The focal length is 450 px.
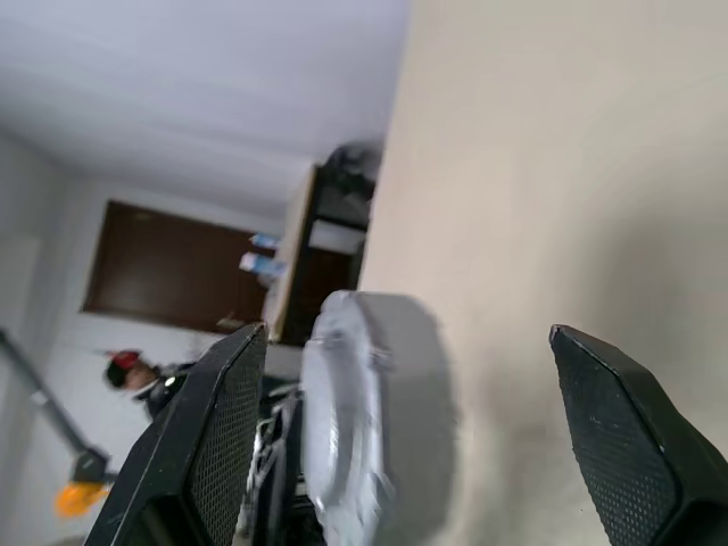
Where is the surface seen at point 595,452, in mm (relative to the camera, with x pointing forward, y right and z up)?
(84, 44, -34)

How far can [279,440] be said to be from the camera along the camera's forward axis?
0.202 meters

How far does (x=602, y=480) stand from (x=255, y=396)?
0.068 metres

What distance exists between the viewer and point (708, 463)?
6.3 cm

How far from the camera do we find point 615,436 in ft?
0.252

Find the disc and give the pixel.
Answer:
(365, 421)

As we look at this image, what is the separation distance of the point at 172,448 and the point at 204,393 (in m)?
0.011

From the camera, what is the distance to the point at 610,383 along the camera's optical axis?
3.09 inches

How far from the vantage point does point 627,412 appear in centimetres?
7.3

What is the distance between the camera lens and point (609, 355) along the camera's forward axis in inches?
3.30

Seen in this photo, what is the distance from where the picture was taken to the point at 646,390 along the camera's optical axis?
0.243ft

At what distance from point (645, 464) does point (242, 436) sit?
0.068 meters

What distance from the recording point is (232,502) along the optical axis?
7.6 cm

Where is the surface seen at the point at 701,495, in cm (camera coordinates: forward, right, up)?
(6.0, 4.6, -3.0)

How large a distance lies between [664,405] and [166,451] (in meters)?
0.077
